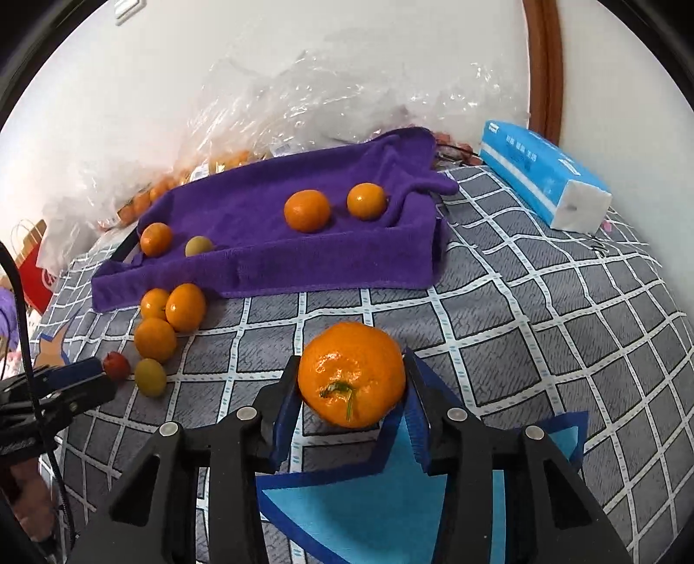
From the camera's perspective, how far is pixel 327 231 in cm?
21.8

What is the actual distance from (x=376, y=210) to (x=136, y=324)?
233mm

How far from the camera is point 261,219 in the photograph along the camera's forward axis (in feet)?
0.833

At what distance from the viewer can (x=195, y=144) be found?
352 mm

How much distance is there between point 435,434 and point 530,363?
0.077 metres

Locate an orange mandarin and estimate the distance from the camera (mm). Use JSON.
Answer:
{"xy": [352, 374], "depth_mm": 88}

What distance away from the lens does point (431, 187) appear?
7.57 inches

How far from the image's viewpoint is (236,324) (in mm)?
169

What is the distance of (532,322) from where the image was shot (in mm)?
131

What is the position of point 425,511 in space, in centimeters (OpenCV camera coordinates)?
(2.9, 8.7, 7.9)

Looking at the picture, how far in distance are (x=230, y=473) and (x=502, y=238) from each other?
0.217 meters

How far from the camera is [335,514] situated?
0.269 feet

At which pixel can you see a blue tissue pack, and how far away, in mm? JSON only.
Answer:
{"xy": [545, 179], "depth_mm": 176}

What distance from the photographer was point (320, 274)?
0.556ft

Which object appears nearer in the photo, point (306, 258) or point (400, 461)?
point (400, 461)

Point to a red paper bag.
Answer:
(35, 278)

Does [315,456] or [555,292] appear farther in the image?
[555,292]

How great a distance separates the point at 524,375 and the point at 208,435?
0.137 metres

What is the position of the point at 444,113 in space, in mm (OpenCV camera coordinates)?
(141, -281, 323)

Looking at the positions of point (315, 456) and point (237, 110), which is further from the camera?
point (237, 110)
